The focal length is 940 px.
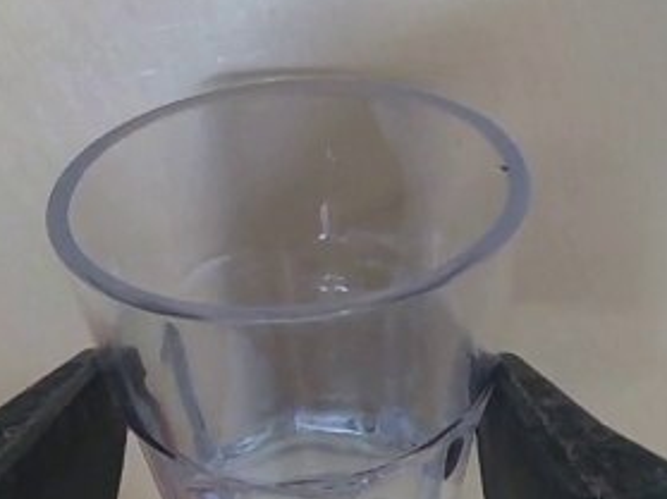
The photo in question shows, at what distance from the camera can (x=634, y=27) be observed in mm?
139

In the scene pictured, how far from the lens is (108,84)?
0.517 ft

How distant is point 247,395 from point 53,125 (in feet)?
0.219

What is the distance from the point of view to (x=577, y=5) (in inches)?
5.47

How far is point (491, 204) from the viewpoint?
0.465ft

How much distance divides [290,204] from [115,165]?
0.029m

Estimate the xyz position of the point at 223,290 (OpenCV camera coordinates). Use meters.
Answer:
(-0.019, 0.007, 0.163)

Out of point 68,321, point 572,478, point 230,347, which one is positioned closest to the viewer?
point 572,478

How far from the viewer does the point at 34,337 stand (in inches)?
7.08

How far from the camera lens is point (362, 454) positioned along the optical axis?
13.1 centimetres

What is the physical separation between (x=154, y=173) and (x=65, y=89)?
0.076 feet

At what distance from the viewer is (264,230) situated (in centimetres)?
16.0

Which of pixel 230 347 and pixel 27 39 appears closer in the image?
pixel 230 347

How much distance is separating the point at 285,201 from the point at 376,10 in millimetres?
35

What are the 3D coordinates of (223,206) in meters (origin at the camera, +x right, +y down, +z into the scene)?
(-0.018, -0.007, 0.158)

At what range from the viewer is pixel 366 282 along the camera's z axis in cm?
16.1
